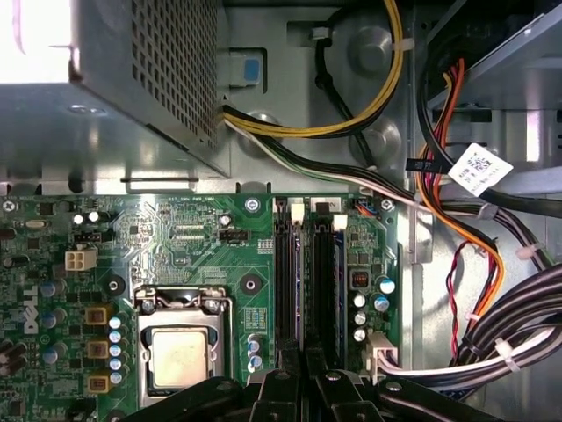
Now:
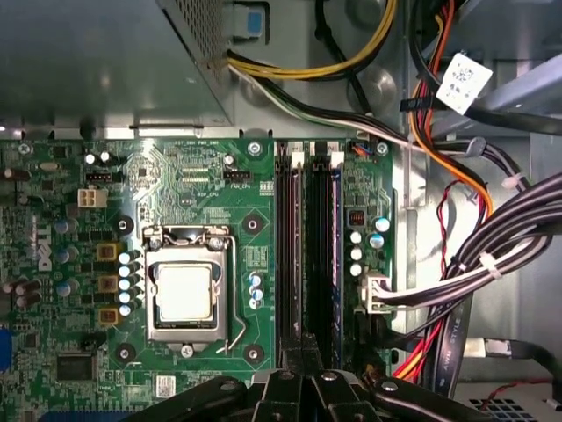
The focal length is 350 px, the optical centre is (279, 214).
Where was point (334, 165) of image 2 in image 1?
[336, 228]
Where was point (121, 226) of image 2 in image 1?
[112, 287]
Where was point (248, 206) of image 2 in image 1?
[246, 265]
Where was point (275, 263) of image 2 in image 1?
[274, 325]
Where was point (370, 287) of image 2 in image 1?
[375, 357]
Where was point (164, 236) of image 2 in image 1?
[157, 299]
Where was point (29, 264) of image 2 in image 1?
[14, 326]
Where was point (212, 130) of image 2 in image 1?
[207, 183]
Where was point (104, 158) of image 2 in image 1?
[92, 218]
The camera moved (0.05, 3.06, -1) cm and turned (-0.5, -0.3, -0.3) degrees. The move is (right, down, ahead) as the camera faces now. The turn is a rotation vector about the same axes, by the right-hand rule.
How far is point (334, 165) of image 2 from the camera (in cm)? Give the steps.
Match in image 1: (336, 228)
Lens distortion: small
With the camera's turn undone = (336, 228) rotated by (0.5, 0.3, 0.3) degrees = (338, 225)
Disparity in y = 225 − 165 = 60 px
Pixels from centre = 225 − 214 = 11 px
Depth = (focal length × move down − pixels from centre × move ahead) ÷ disparity = (350 × 3.06 − 11 × (-1)) ÷ 60 = (1071 − (-11)) ÷ 60 = 1082 ÷ 60 = 18.0 cm
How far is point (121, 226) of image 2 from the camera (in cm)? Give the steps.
Match in image 1: (112, 287)
Lens distortion: small
With the camera's turn undone = (112, 287) rotated by (0.5, 0.3, 0.3) degrees = (114, 283)
Disparity in y = 283 − 226 = 57 px
Pixels from centre = 283 − 214 = 69 px
Depth = (focal length × move down − pixels from centre × move ahead) ÷ disparity = (350 × 3.06 − 69 × (-1)) ÷ 57 = (1071 − (-69)) ÷ 57 = 1140 ÷ 57 = 20.0 cm
